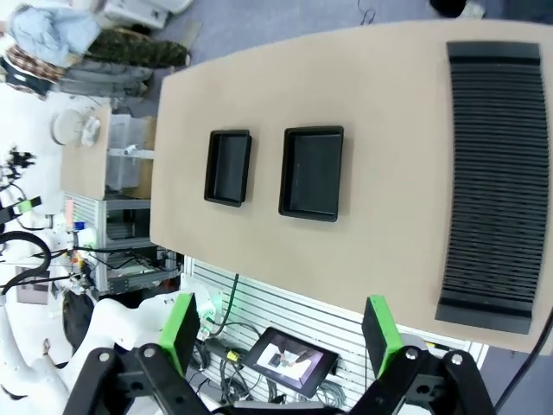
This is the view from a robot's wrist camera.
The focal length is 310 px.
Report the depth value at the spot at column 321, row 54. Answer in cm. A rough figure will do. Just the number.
62
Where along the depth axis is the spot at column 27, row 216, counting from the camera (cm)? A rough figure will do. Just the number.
205
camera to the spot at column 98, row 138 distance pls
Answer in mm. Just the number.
1694
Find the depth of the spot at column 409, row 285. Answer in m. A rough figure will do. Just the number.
0.54
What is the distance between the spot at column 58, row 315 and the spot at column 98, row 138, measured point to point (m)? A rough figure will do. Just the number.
2.02
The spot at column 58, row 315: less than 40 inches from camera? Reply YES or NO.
NO
